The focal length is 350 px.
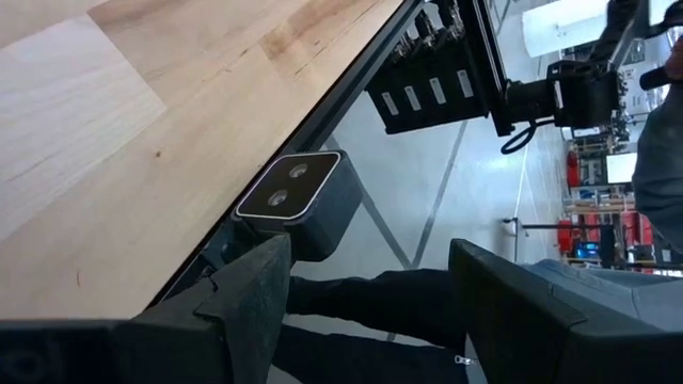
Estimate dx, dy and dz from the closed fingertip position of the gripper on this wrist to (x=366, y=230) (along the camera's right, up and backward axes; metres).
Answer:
(0.101, -0.161, -1.609)

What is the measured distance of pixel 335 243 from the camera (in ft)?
0.494

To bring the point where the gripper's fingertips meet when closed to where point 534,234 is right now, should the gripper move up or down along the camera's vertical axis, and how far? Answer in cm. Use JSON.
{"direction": "down", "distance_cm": 50.5}

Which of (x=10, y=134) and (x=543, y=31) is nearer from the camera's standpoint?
(x=10, y=134)

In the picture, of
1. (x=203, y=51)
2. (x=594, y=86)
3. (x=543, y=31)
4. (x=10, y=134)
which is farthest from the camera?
(x=543, y=31)

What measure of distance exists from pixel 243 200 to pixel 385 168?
5.787ft

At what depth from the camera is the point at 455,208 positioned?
2669 millimetres

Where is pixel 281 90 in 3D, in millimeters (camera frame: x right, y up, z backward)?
(-37, 62, -204)

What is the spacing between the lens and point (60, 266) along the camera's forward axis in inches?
4.62

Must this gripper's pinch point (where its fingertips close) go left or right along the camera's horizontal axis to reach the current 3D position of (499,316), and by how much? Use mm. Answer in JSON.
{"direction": "right", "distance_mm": 26}

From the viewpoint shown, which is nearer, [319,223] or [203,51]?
[319,223]

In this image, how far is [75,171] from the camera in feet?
0.402

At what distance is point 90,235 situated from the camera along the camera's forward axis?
0.409 ft

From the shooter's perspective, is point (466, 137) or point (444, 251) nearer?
point (444, 251)

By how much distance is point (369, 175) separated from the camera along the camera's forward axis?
177.4cm

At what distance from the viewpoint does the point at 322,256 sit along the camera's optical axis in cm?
14.6

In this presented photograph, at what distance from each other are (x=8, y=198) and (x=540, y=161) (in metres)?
5.938

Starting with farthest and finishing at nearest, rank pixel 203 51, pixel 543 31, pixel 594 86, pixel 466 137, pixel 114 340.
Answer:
1. pixel 543 31
2. pixel 466 137
3. pixel 594 86
4. pixel 203 51
5. pixel 114 340

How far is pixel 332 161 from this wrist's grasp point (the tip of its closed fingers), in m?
0.061

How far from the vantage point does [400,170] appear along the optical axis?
2.029 meters

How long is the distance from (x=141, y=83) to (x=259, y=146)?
6.3 centimetres

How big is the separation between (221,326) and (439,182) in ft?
8.186

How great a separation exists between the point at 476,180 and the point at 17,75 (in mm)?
3242

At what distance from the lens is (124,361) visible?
0.038 meters

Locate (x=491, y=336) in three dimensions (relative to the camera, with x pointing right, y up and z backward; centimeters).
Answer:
(3.6, -3.4, -8.3)

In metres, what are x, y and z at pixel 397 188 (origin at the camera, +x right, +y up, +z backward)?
(0.306, 0.037, -1.982)

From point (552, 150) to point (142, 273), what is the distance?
20.004 feet
